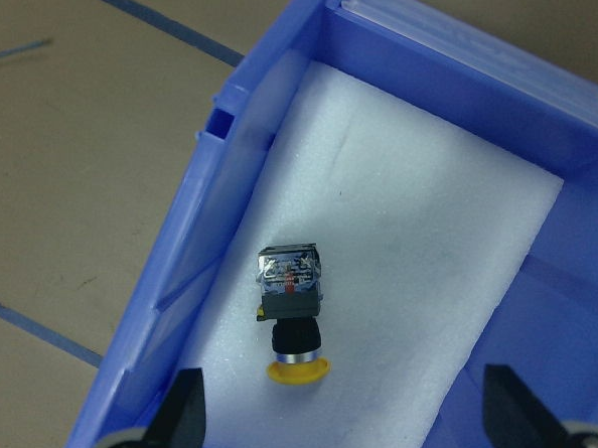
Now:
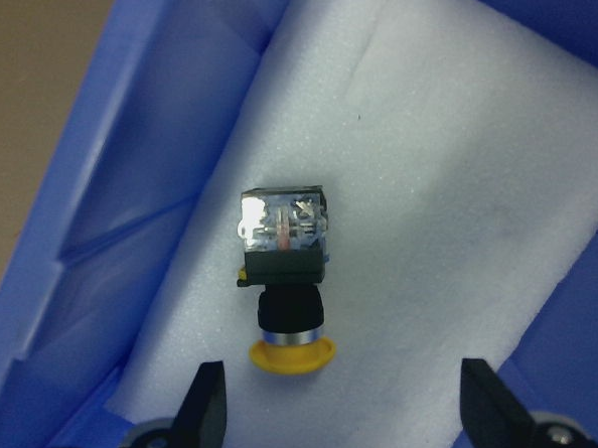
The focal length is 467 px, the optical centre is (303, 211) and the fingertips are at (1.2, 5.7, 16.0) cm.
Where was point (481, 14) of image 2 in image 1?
[423, 118]
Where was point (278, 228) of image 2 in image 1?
[285, 276]
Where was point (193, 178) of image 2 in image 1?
[221, 242]
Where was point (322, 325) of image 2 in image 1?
[320, 348]
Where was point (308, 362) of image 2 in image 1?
[310, 375]
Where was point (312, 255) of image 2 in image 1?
[311, 295]
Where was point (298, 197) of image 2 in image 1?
[299, 254]
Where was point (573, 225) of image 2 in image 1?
[502, 264]
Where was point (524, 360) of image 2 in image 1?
[474, 370]
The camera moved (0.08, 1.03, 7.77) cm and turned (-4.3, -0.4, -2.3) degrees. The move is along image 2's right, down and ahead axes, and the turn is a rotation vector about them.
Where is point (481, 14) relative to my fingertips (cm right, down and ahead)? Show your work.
Match in image 1: (423, 118)
Lens distortion: small
With the camera's turn undone = (423, 118) rotated by (4.3, 0.4, 2.3) degrees = (433, 86)
Disparity in y = 86 - 14 = 72 px
Pixels from centre = 86 - 211 = -125 px
Depth = (focal length * move down - pixels from centre * move ahead) / disparity = (467 * 1.03 - (-125) * 7.77) / 72 = (481.01 - (-971.25)) / 72 = 1452.26 / 72 = 20.2 cm
Right of the camera = (x - centre x) * depth / focal length = (481 - 303) * 20.2 / 467 = 7.7 cm
Down from the camera = (y - centre y) * depth / focal length = (14 - 211) * 20.2 / 467 = -8.5 cm
Offset = (right, down, depth) - fingertips = (7.7, -8.5, 20.2) - (1.2, 5.7, 16.0) = (6.5, -14.2, 4.2) cm
Between the fingers? no
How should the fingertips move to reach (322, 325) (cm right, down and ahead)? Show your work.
Match in image 1: (320, 348)
Lens distortion: small
With the camera's turn undone = (320, 348) rotated by (4.3, 0.4, 2.3) degrees = (318, 311)
Disparity in y = 311 - 325 = -14 px
Pixels from centre = 311 - 211 = 100 px
Depth = (focal length * move down - pixels from centre * move ahead) / disparity = (467 * 1.03 - 100 * 7.77) / (-14) = (481.01 - 777) / (-14) = -295.99 / (-14) = 21.1 cm
Right of the camera = (x - centre x) * depth / focal length = (322 - 303) * 21.1 / 467 = 0.9 cm
Down from the camera = (y - centre y) * depth / focal length = (325 - 211) * 21.1 / 467 = 5.2 cm
Offset = (right, down, depth) - fingertips = (0.9, 5.2, 21.1) - (1.2, 5.7, 16.0) = (-0.3, -0.5, 5.1) cm
Between the fingers? no
